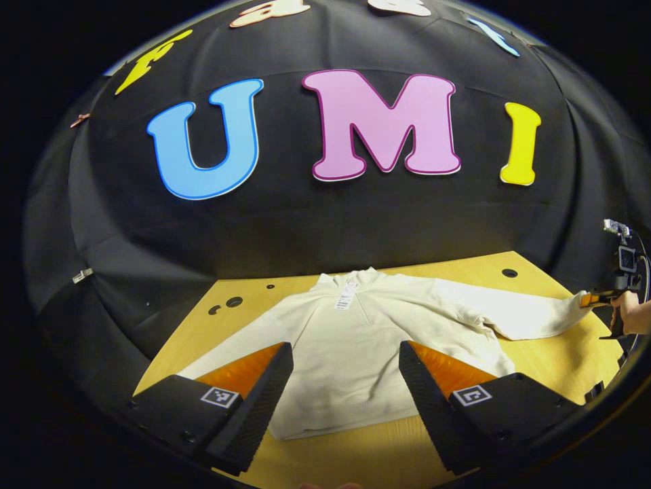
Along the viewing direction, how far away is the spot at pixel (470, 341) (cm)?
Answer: ~29.8 centimetres
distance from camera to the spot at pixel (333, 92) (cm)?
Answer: ~35.1 centimetres
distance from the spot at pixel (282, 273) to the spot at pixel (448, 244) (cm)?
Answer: ~51.8 centimetres
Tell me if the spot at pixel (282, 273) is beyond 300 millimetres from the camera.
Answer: yes
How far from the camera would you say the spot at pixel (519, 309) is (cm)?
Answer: ~31.4 centimetres
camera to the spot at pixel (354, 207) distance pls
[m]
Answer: ~0.508 metres
